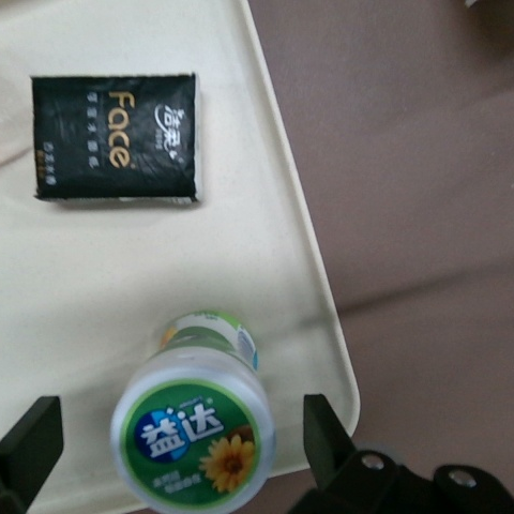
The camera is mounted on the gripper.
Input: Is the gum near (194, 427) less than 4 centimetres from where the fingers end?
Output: yes
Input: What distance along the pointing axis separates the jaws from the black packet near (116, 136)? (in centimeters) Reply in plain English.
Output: 3.5 centimetres more.
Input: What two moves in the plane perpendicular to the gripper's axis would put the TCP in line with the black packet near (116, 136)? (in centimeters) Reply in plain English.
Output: 3.2 centimetres to the left and 10.2 centimetres up to line up with the black packet near (116, 136).
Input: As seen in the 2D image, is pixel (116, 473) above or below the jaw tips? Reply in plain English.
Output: In the 2D image, pixel (116, 473) is below the jaw tips.
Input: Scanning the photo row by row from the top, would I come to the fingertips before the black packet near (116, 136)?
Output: No.
